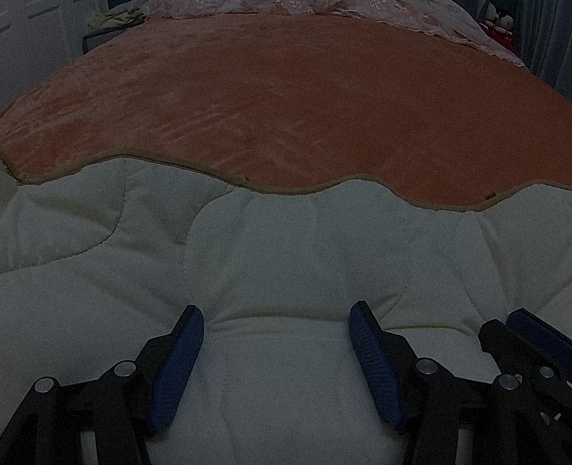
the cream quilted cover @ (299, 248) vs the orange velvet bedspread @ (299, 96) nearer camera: the cream quilted cover
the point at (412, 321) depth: 11.1 cm
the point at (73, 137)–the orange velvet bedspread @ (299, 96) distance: 25.3 cm
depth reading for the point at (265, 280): 12.0 cm
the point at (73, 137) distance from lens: 25.1 cm
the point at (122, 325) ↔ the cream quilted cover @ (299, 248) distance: 7.9 cm
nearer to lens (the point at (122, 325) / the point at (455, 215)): the point at (122, 325)
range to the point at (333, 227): 13.1 cm
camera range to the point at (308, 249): 12.7 cm
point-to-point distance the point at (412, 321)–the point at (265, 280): 6.3 cm
